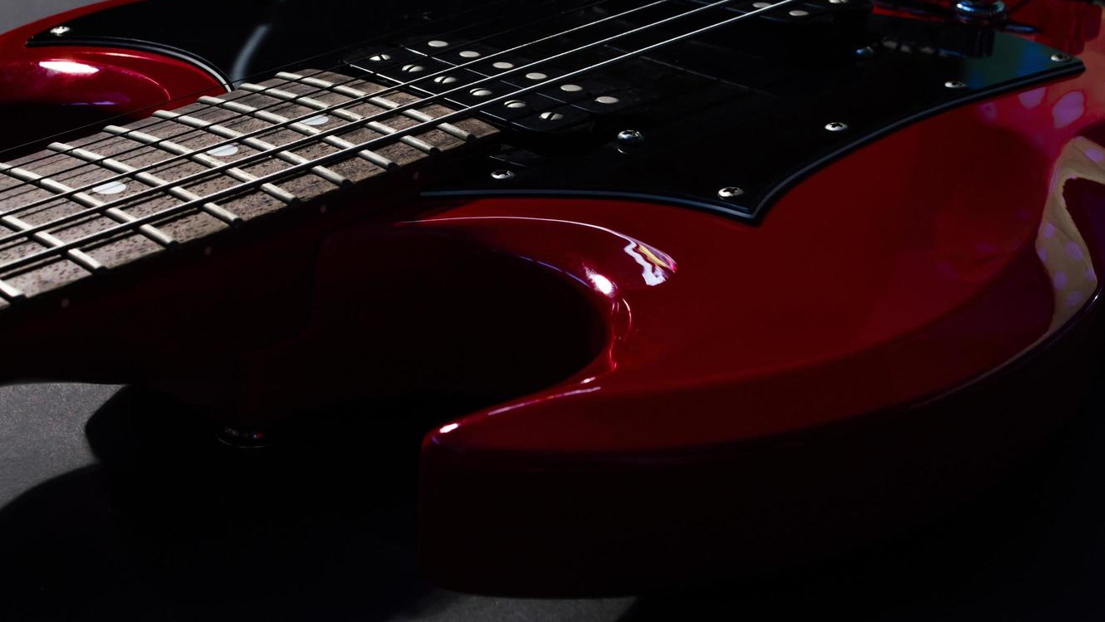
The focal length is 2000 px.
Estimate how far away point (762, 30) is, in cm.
49.5
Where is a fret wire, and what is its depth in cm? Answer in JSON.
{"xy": [252, 143], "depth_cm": 43.2}
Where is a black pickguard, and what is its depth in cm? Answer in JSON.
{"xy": [646, 91], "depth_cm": 46.6}
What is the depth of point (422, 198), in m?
0.430
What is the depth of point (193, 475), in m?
0.452
